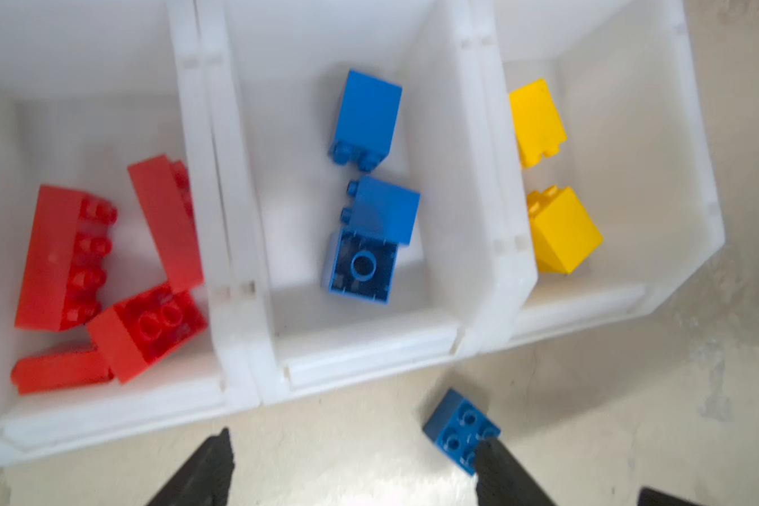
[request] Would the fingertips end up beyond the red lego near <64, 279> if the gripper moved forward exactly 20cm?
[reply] Yes.
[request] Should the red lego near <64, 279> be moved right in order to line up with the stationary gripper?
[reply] Yes.
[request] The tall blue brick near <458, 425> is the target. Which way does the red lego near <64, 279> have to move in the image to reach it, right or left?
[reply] Right.
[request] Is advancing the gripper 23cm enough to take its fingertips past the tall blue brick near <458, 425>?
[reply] Yes.
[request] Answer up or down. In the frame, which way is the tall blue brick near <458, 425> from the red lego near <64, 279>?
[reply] Down.
